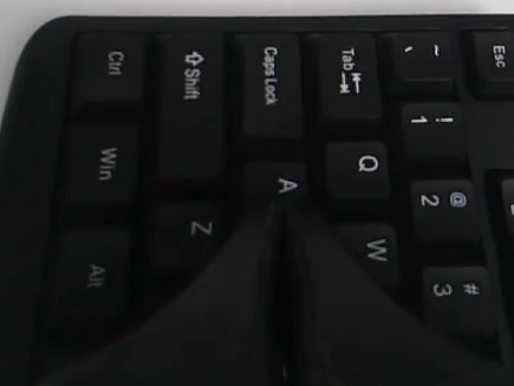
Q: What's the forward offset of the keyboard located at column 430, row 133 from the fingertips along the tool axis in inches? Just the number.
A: 1.0
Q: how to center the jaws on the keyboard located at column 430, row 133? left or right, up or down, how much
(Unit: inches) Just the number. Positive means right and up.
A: (1.4, 0.8)
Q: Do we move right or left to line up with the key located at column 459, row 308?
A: right
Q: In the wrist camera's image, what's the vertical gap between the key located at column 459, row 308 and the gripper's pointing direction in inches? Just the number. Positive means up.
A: -0.3
